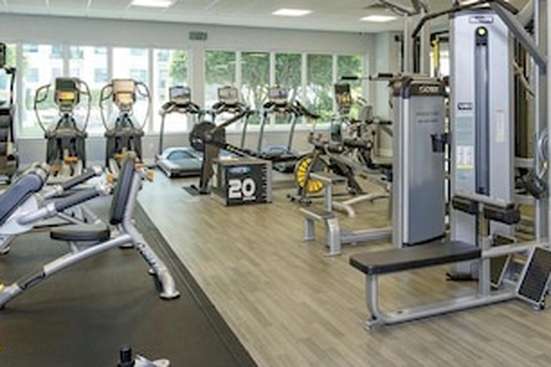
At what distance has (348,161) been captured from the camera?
22.0ft

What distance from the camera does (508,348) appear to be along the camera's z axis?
2986mm

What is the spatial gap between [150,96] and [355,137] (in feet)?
17.1

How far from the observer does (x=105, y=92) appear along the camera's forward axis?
1144cm

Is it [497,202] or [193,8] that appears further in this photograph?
[193,8]

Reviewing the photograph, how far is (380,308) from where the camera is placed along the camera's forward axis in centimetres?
361

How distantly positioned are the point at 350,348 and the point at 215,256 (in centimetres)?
208

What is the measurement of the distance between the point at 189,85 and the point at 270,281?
8.37 m

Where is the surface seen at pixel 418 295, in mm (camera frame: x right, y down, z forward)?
(963, 746, 3873)

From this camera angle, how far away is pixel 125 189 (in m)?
4.04

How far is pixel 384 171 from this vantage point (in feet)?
19.4

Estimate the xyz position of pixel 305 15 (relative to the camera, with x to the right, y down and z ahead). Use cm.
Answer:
(55, -305, 1034)

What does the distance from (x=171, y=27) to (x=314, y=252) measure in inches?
314

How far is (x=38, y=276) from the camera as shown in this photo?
3.92 m

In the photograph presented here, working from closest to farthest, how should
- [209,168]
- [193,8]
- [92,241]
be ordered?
[92,241], [209,168], [193,8]

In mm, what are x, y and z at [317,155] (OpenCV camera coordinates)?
(532, -347, 7064)

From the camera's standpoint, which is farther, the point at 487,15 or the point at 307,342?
the point at 487,15

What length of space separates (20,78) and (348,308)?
969 cm

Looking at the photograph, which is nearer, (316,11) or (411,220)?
(411,220)

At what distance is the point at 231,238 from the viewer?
5.55 meters

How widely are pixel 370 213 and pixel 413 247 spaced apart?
9.19 feet

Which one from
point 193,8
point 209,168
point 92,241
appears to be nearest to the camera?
point 92,241

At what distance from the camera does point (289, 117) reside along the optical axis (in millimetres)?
12734
